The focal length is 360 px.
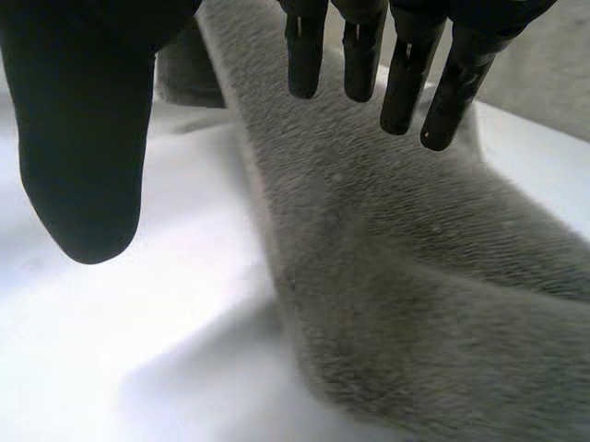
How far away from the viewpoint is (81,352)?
341mm

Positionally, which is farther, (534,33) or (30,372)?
(534,33)

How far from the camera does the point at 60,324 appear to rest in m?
0.357

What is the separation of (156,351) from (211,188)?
0.734ft

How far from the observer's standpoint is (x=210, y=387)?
0.329 metres

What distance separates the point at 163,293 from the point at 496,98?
64.7 cm

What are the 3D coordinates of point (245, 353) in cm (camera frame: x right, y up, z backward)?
(-4.4, -13.1, -35.0)

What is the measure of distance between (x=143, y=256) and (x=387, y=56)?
0.638 metres

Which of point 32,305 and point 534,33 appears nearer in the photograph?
point 32,305

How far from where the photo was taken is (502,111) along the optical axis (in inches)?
25.57

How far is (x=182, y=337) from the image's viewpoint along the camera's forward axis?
358 mm

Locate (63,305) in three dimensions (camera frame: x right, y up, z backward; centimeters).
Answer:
(-23.5, -9.0, -37.0)

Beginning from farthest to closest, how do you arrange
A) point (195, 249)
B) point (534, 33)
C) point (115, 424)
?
point (534, 33) → point (195, 249) → point (115, 424)

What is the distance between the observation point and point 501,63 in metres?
0.630

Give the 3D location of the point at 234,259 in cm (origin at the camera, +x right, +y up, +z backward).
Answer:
(-6.6, -4.8, -42.1)

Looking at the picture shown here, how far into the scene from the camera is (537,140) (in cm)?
55.8

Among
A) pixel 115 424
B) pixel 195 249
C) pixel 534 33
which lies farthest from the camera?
pixel 534 33

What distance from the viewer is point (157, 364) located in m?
0.339

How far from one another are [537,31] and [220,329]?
0.663 meters

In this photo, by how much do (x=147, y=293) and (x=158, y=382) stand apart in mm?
95

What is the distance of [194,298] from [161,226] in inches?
4.34

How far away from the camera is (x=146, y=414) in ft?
1.023

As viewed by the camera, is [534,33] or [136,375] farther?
[534,33]
